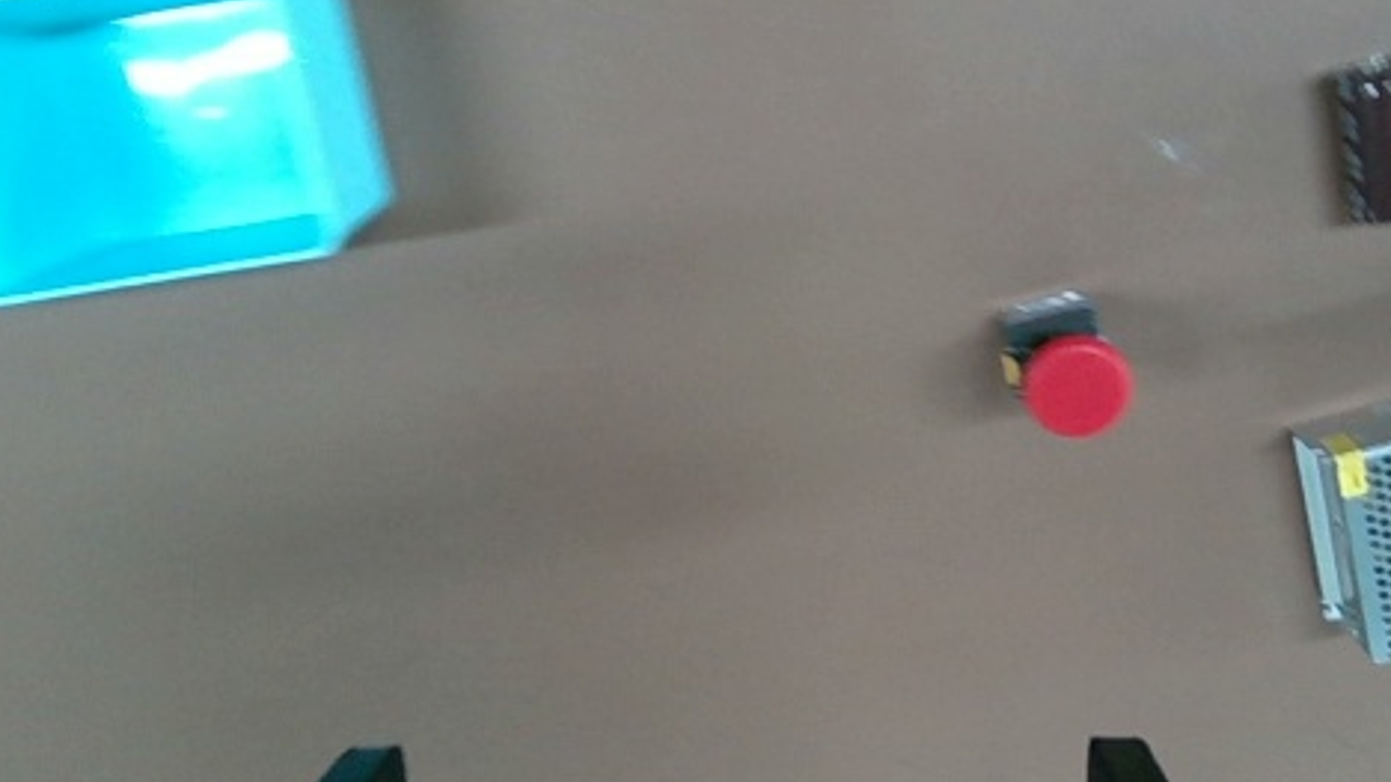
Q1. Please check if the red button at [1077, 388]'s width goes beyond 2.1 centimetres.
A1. Yes

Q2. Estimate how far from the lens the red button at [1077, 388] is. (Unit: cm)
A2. Approx. 42.6 centimetres

